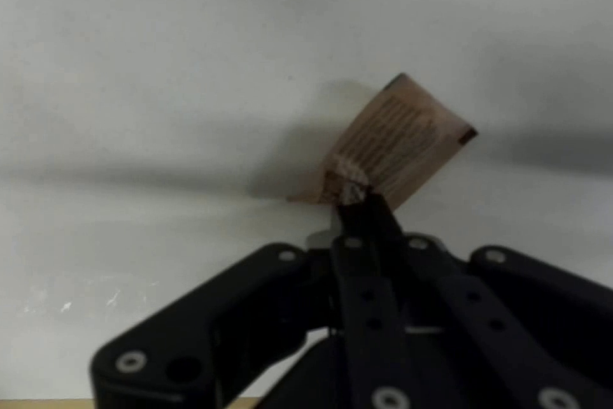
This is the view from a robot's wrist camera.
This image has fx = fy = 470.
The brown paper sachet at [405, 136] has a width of 4.8 cm.
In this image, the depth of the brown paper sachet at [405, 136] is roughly 15.5 cm.
